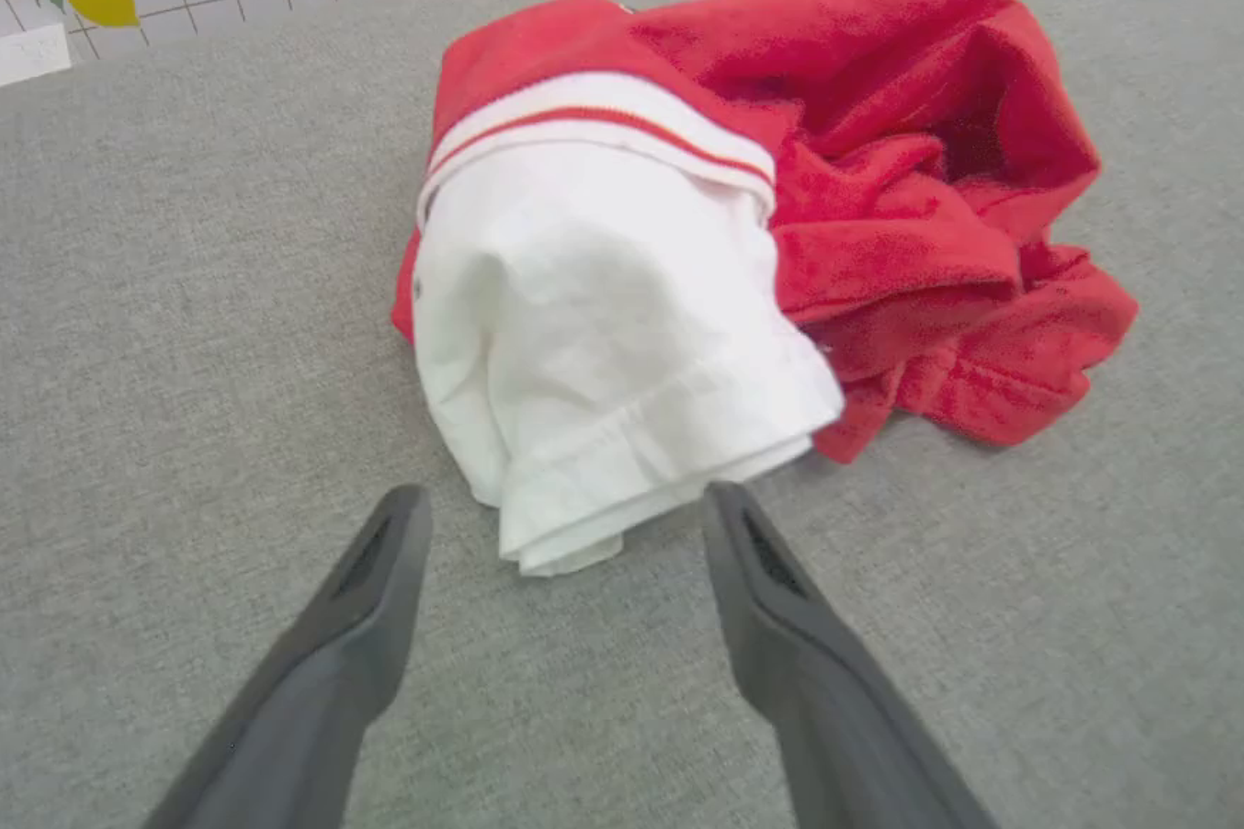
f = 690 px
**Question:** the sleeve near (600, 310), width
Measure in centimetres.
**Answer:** 7.7 centimeters

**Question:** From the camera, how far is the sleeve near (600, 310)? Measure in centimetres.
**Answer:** 12.2 centimeters

